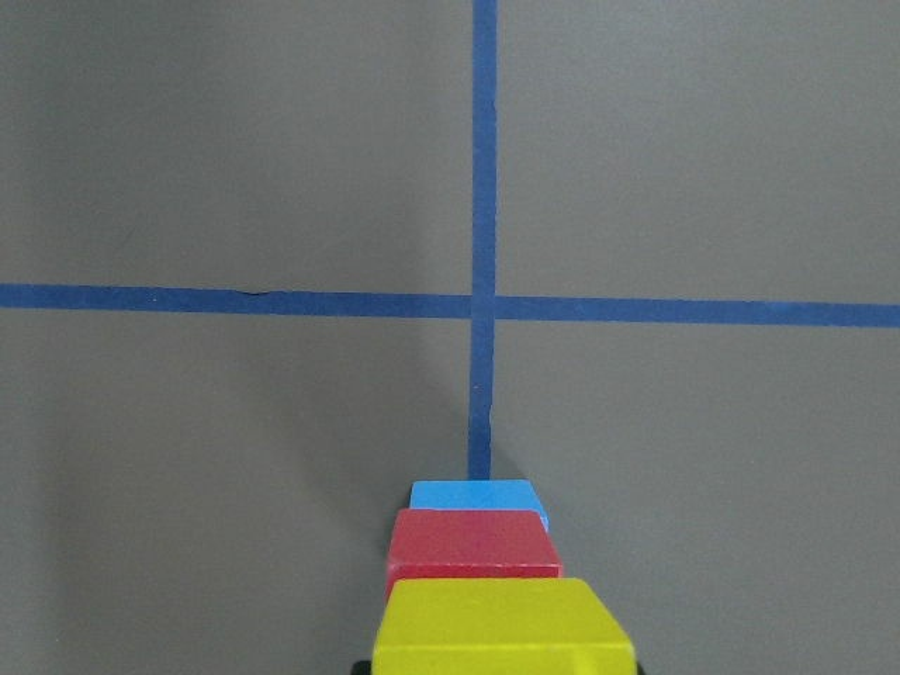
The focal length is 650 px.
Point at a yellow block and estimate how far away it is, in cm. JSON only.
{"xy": [445, 626], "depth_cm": 14.4}
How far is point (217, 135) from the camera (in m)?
0.267
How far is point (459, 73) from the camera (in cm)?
26.9
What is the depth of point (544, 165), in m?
0.272
